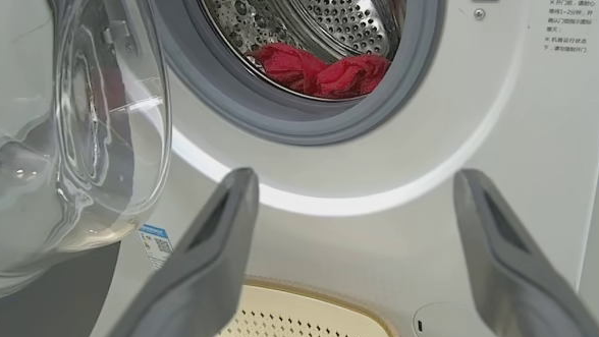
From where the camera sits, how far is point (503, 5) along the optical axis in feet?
1.171

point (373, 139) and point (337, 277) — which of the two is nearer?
point (373, 139)

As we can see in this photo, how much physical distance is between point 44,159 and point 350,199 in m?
0.301

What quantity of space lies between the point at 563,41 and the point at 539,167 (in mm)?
105

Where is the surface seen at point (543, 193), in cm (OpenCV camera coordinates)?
(20.3, 2.0, 40.3)

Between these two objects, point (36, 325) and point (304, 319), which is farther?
point (304, 319)

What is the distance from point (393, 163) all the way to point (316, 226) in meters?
0.122

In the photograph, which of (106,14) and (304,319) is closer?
(106,14)

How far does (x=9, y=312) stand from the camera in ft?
1.020

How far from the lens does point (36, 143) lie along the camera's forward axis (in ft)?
0.967

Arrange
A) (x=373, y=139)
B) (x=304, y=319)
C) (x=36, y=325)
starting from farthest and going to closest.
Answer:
(x=304, y=319), (x=373, y=139), (x=36, y=325)

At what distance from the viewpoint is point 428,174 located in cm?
46.0

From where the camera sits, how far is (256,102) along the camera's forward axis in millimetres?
549

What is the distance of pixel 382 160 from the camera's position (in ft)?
1.575

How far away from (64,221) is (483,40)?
1.038 ft

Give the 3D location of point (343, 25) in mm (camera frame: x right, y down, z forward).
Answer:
(73, -234, 820)

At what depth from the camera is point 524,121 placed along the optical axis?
0.378 meters

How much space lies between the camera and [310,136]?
0.505m

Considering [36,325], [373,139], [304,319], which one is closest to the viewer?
[36,325]

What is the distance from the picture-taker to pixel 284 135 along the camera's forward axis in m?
0.521

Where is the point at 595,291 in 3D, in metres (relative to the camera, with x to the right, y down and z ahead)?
(0.412, 0.171, 0.667)

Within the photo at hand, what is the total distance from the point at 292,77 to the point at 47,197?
32.9cm

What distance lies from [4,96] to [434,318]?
1.489 ft
